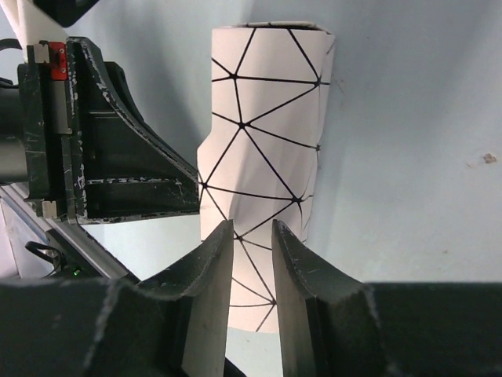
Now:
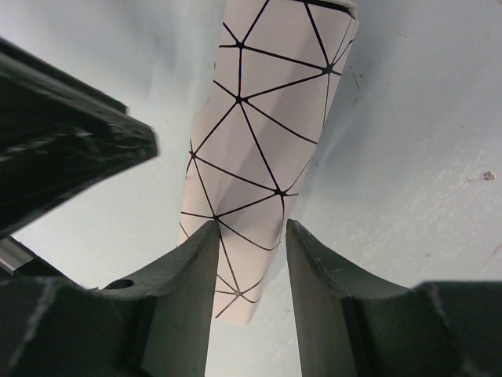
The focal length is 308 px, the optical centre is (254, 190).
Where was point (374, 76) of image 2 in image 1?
[353, 79]
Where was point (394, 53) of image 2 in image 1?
[366, 55]
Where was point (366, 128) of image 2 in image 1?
[356, 128]
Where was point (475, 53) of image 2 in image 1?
[442, 38]
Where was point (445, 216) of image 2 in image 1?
[453, 207]
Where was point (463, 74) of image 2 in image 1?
[435, 60]
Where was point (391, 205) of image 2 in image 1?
[395, 201]
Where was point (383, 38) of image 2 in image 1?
[354, 44]
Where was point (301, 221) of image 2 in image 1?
[316, 224]
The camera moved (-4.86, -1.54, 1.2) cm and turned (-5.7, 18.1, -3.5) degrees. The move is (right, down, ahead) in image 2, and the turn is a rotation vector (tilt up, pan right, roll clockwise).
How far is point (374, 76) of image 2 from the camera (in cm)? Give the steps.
In image 1: (353, 79)
Lens distortion: small
Without the rotation = (353, 79) rotated by (5.7, -18.1, 3.5) degrees = (262, 53)
Parallax in x = 262 - 374 = -112 px
Pixels from centre = 262 - 254 = 8 px
Depth = (focal length * move right - pixels from centre * move ahead) / parallax = (308 * (-4.86) - 8 * 1.2) / (-112) = (-1496.88 - 9.6) / (-112) = -1506.48 / (-112) = 13.5 cm
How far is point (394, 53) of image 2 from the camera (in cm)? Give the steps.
In image 1: (366, 55)
Lens distortion: small
Without the rotation = (366, 55) rotated by (5.7, -18.1, 3.5) degrees = (275, 31)
Parallax in x = 275 - 394 = -119 px
Pixels from centre = 275 - 254 = 21 px
Depth = (focal length * move right - pixels from centre * move ahead) / parallax = (308 * (-4.86) - 21 * 1.2) / (-119) = (-1496.88 - 25.2) / (-119) = -1522.08 / (-119) = 12.8 cm
